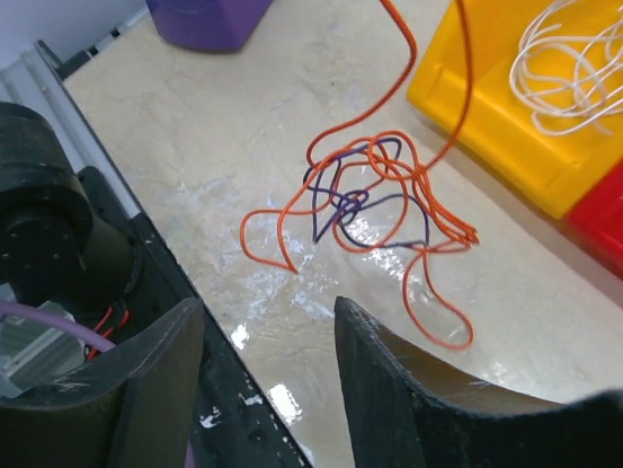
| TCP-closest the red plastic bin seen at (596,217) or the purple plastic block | red plastic bin |
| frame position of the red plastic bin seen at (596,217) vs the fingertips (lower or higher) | higher |
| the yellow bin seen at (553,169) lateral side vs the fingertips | right |
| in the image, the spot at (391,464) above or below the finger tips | below |
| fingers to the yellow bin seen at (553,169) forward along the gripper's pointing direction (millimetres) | 97 |
